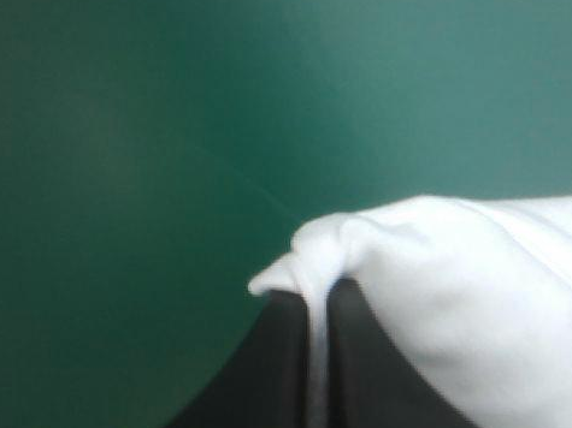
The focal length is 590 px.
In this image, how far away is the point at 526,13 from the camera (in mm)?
229

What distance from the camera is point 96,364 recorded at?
27.2 centimetres

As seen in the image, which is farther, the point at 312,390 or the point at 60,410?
the point at 60,410

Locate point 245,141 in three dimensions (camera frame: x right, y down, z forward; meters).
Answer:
(-0.018, -0.032, 0.259)

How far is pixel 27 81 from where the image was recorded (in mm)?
290

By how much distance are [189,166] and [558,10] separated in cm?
16.6

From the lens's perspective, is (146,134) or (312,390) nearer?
(312,390)

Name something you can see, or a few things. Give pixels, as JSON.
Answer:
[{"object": "cloth", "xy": [501, 303]}]

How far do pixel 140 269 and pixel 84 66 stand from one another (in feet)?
0.331

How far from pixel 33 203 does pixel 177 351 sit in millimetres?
99

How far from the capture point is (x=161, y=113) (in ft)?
0.892

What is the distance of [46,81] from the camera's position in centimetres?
28.7

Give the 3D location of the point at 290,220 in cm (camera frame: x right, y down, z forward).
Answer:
(0.2, 0.3, 25.1)

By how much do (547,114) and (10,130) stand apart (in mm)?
241

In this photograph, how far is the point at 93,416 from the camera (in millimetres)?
270

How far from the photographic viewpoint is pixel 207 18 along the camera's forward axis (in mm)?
269

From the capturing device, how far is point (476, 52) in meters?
0.233
